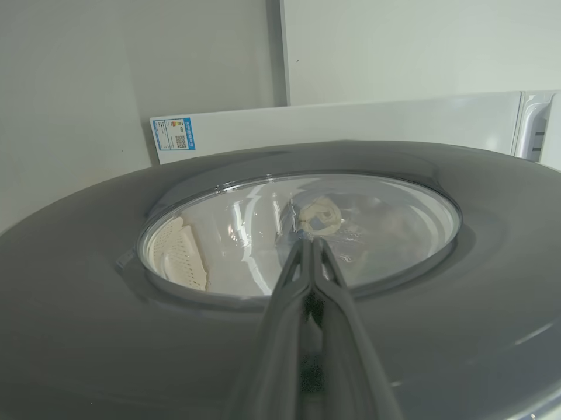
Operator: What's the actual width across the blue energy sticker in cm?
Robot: 6.4 cm
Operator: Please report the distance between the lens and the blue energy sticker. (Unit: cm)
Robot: 58.9 cm
